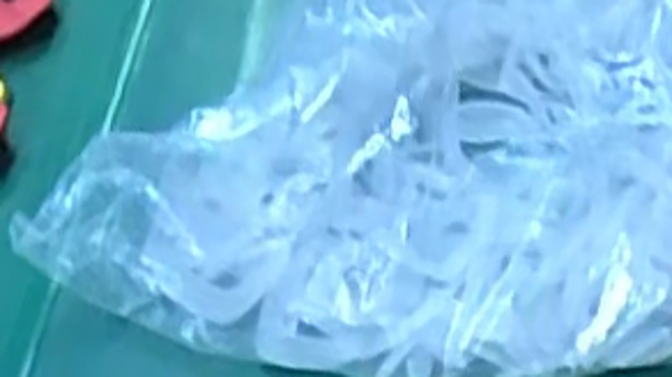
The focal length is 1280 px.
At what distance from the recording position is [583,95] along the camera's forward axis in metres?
0.497

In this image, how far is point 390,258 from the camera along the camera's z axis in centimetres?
44.7

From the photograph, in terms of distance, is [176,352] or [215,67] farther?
[215,67]

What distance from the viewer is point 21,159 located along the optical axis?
22.08 inches

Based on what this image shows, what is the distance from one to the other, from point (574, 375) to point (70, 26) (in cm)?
34.2

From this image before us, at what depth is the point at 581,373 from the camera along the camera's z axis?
408 millimetres

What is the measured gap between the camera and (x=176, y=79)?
57.5 cm

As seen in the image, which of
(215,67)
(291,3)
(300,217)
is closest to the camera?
(300,217)

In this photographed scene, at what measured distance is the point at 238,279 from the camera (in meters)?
0.454

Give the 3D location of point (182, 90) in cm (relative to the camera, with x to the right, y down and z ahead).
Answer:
(-6.6, -4.3, 56.8)

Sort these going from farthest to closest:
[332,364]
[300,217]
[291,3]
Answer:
[291,3], [300,217], [332,364]

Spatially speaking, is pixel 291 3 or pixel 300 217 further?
pixel 291 3

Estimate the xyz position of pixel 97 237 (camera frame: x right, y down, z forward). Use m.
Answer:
(-0.080, 0.017, 0.446)

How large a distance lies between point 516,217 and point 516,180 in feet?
0.082

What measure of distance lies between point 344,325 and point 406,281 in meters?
0.027

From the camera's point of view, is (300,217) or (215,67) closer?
(300,217)

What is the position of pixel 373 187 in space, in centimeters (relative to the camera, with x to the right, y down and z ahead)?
(1.4, 0.0, 48.3)

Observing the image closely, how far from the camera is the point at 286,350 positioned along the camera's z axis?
1.416 ft

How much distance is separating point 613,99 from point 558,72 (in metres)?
0.044

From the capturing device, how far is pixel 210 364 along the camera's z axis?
17.08 inches

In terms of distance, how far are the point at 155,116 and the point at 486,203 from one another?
167 millimetres

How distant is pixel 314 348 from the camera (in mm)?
429

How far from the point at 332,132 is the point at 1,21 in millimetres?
191
